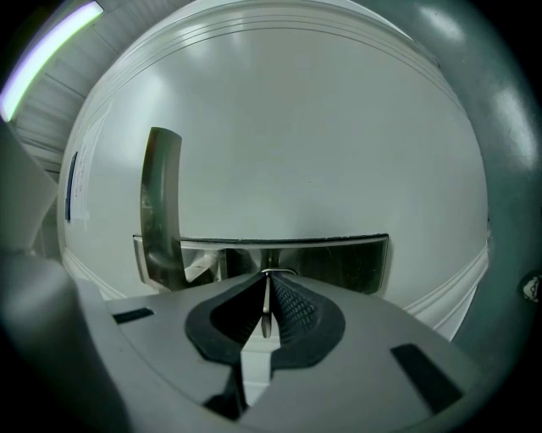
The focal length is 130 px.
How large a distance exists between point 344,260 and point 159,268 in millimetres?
153

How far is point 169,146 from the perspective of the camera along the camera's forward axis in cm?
6.8

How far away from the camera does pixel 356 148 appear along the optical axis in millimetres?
121

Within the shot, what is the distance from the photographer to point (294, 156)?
0.406 feet

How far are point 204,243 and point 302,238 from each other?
0.10m

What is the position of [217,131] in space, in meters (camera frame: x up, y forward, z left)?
(0.095, 0.126, 0.063)

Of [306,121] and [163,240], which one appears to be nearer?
[163,240]

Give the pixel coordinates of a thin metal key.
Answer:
(267, 306)

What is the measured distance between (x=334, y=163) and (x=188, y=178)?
160mm

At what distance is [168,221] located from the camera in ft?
0.23

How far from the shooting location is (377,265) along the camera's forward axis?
0.12 meters

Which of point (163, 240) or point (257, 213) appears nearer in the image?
point (163, 240)

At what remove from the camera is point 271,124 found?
0.408 ft

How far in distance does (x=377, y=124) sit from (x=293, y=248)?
192 mm

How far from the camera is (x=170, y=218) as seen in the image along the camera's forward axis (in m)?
0.07

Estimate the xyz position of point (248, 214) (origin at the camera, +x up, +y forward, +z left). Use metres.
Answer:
(0.000, 0.125, 0.023)

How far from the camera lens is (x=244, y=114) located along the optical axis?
0.410 feet

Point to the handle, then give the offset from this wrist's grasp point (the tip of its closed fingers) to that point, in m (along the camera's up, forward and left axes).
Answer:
(161, 204), offset (0.059, -0.041, 0.062)

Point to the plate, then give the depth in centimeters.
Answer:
(339,263), 11.4 centimeters
